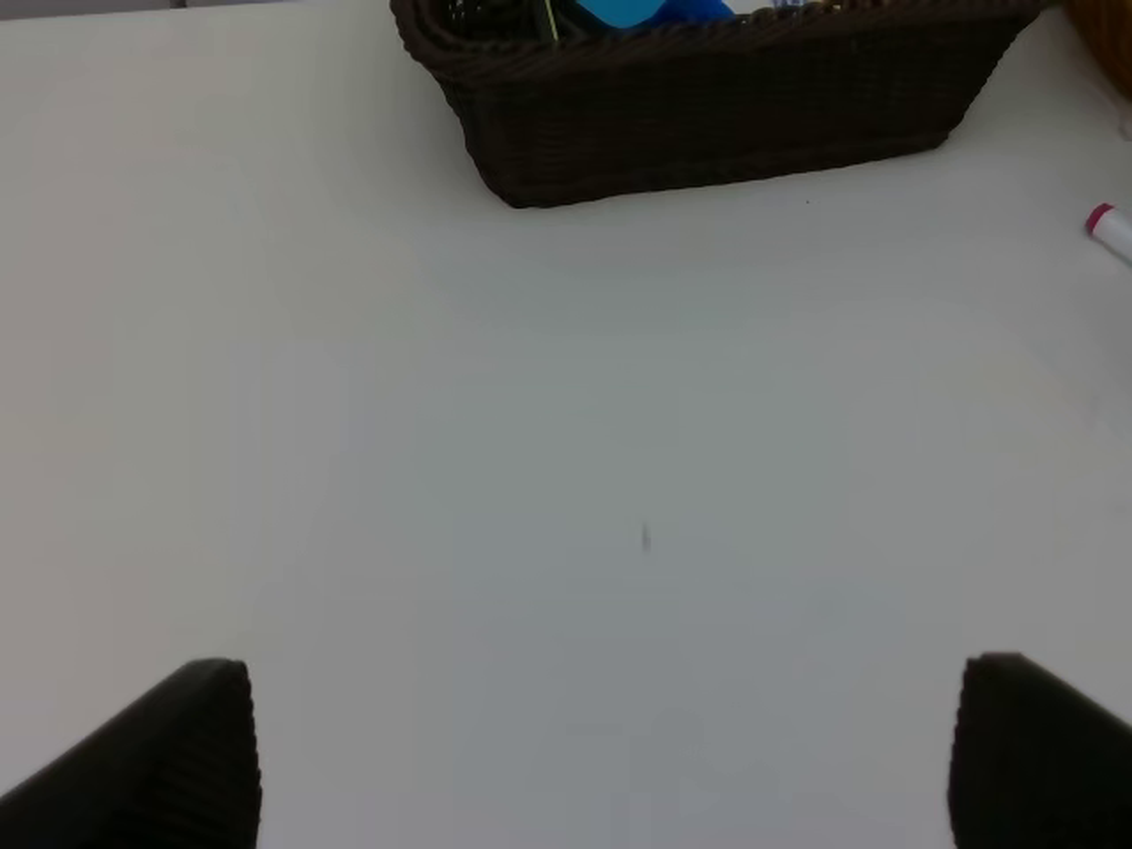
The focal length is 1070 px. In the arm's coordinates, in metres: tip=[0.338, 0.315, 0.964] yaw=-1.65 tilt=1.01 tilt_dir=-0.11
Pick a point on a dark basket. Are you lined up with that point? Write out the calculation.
Dark basket: at (708, 115)
Going straight down, the gripper lands: below the image
Offset right in the image ≈ 0.068 m
Offset up in the image ≈ 0.354 m
Image right, in the arm's axes = (cos(yaw), sin(yaw)) = (cos(-1.65), sin(-1.65)) = (-0.079, -0.997)
Image up, in the arm's axes = (-sin(yaw), cos(yaw)) = (0.997, -0.079)
Move = offset right × image right + offset up × image up = 0.068 × (-0.079, -0.997) + 0.354 × (0.997, -0.079) = (0.348, -0.096) m
New position = tip + move = (0.338, 0.315) + (0.348, -0.096) = (0.686, 0.219) m
Distance to move = √(0.348² + (-0.096)²) = 0.361 m
Lined up (within 0.02 m)? 0.361 ≥ 0.02, so no
